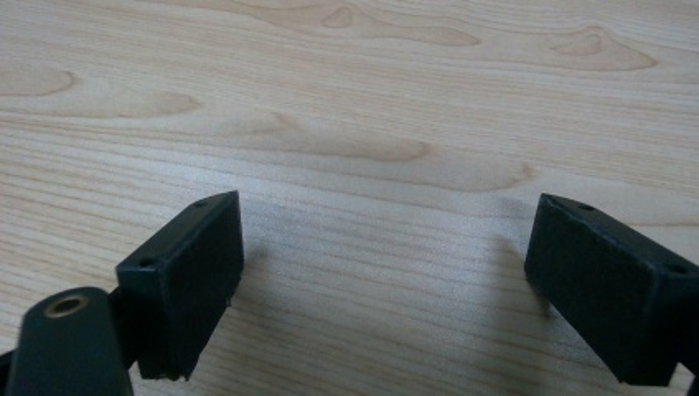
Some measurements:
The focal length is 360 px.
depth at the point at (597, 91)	13.7 cm
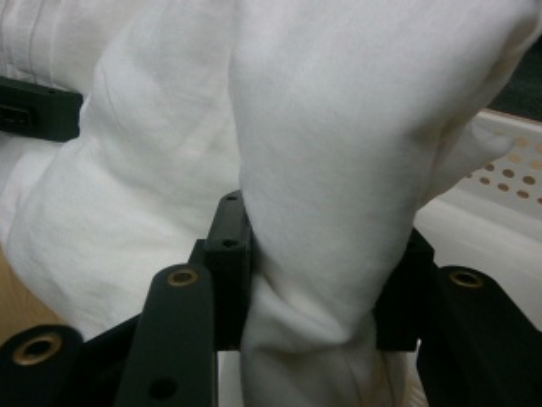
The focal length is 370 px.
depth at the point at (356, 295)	7.3 cm
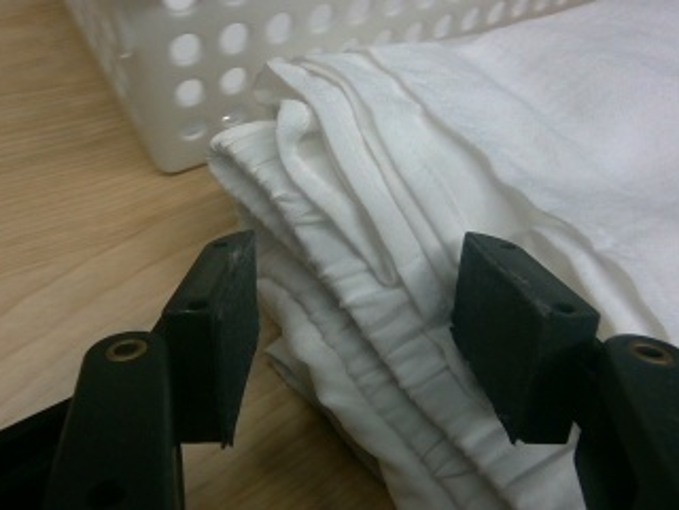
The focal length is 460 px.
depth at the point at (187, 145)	15.7 cm
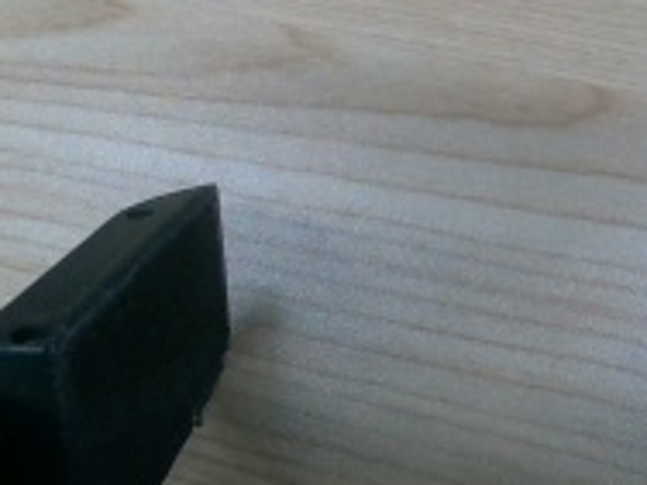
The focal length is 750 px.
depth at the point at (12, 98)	13.0 cm
